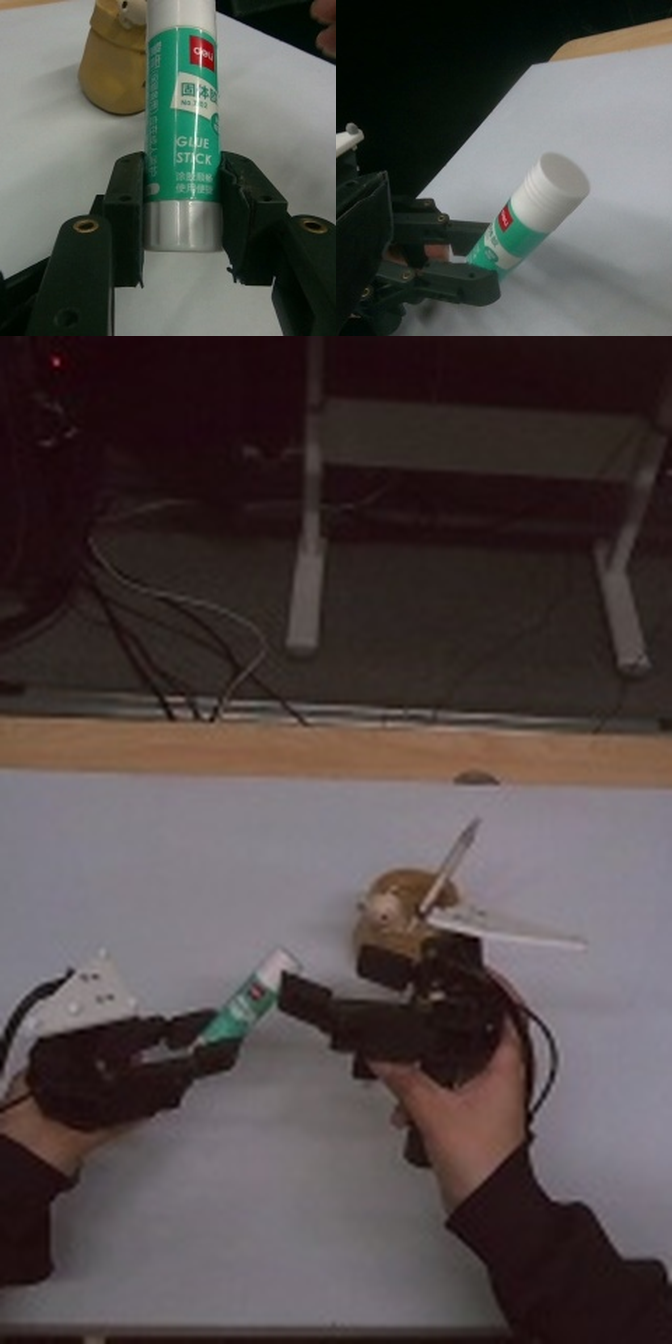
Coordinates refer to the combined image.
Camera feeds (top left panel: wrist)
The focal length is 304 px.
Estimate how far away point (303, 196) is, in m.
0.242
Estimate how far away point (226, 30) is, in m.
0.478
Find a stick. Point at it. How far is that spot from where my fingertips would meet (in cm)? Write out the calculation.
Where the fingertips would meet: pixel (180, 186), depth: about 11.2 cm
Stick: pixel (182, 126), depth: about 8.2 cm
Forward = object depth - fingertip depth = 8.2 - 11.2 = -3.0 cm
Right of the fingertips: about -0.2 cm
Down from the fingertips: about -1.8 cm
Straight-line distance = sqrt(forward^2 + right^2 + down^2) = sqrt((-3.0)^2 + (-0.2)^2 + (-1.8)^2) = 3.5 cm
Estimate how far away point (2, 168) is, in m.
0.198
